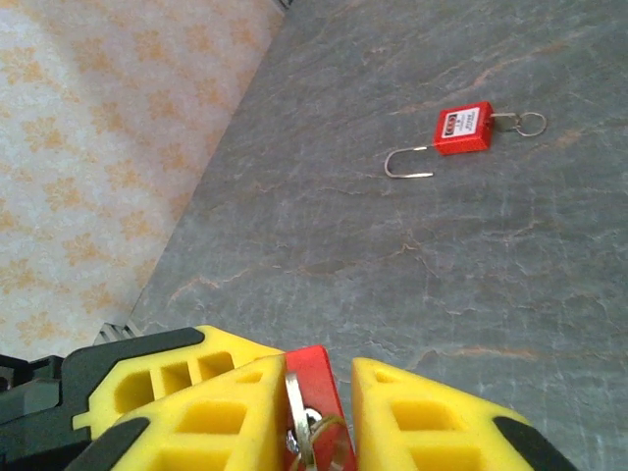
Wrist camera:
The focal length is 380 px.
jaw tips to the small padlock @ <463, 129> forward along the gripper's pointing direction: 27.2 cm
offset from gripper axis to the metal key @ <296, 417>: left: 0.5 cm, down: 0.1 cm
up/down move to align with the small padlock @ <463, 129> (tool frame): up: 0.7 cm
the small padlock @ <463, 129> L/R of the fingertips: right
